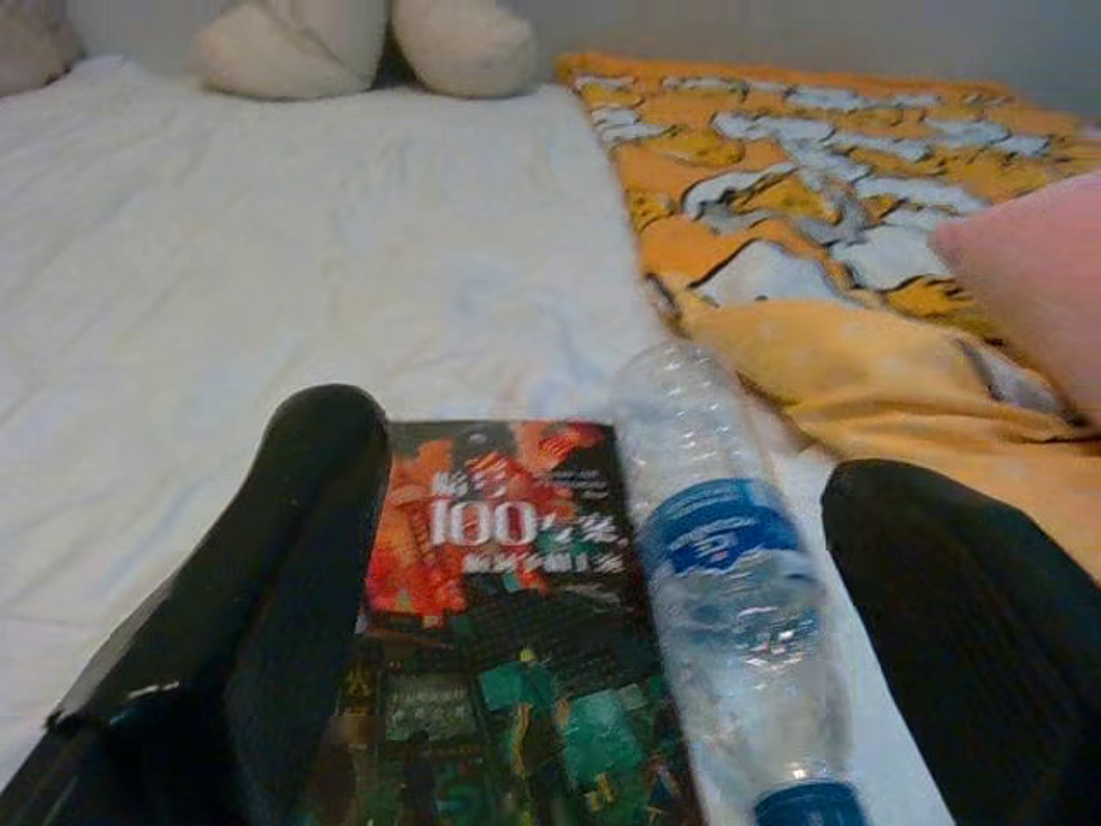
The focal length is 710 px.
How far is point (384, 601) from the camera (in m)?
0.267
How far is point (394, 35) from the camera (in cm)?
104.1
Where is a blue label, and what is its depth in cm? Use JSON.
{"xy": [719, 520], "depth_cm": 25.4}
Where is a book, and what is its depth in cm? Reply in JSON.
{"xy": [506, 701], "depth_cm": 24.0}
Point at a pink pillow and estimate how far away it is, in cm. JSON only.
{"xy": [1026, 253], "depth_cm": 38.4}
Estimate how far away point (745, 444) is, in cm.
31.8
